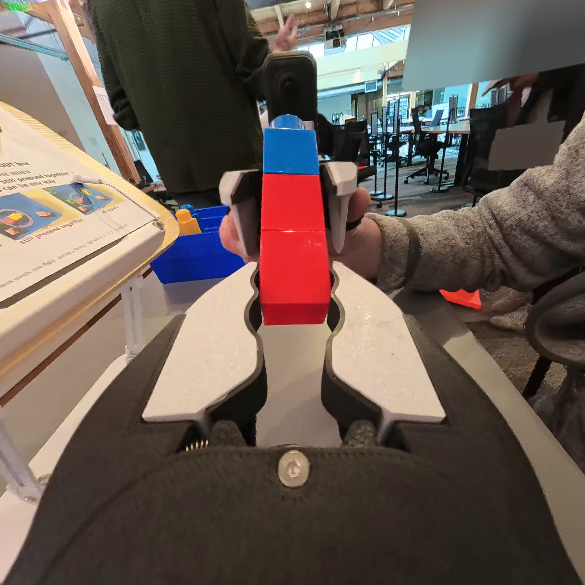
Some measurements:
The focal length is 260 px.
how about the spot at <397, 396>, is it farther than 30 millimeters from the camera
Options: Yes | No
Yes
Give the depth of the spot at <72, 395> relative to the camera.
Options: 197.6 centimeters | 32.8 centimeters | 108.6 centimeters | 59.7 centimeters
32.8 centimeters
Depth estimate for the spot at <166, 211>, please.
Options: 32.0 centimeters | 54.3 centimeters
32.0 centimeters
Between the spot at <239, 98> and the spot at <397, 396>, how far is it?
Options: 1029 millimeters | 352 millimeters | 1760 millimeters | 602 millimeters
1029 millimeters
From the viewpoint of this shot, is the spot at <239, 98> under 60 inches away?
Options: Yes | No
Yes
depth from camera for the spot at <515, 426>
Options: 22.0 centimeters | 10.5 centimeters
22.0 centimeters
